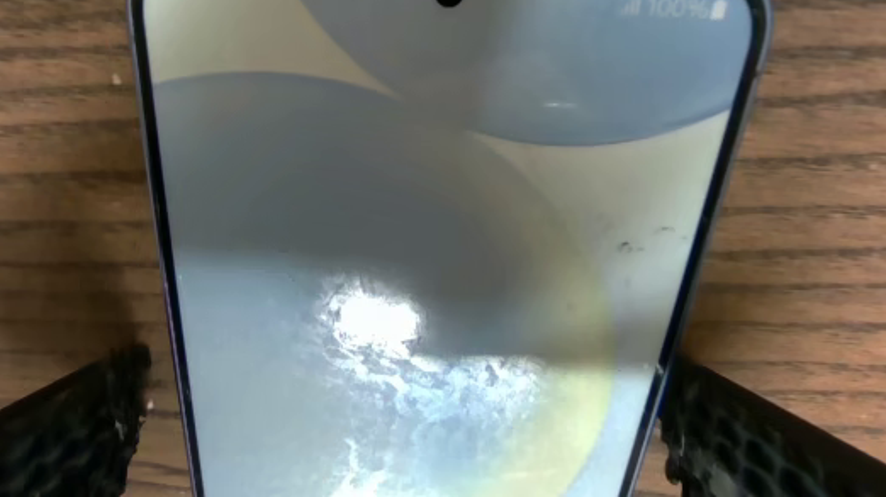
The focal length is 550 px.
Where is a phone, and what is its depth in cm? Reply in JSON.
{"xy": [443, 112], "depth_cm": 7.2}
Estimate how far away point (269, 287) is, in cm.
8.3
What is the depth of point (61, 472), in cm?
7.8
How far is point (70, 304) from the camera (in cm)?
9.1
